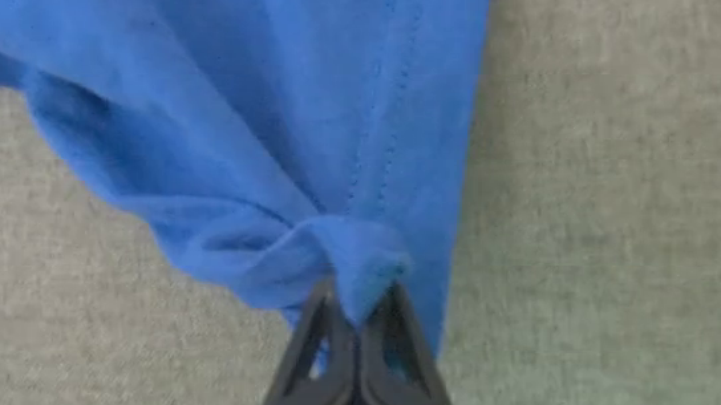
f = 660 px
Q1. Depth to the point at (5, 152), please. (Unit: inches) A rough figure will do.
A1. Around 6 in.

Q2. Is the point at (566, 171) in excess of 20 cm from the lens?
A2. Nope.

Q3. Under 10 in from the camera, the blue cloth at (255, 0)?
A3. Yep.

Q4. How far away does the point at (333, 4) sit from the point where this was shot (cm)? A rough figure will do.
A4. Around 12 cm.

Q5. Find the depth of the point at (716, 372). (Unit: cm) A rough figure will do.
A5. Around 11 cm.

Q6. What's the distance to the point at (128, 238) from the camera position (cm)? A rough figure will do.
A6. Around 14 cm.

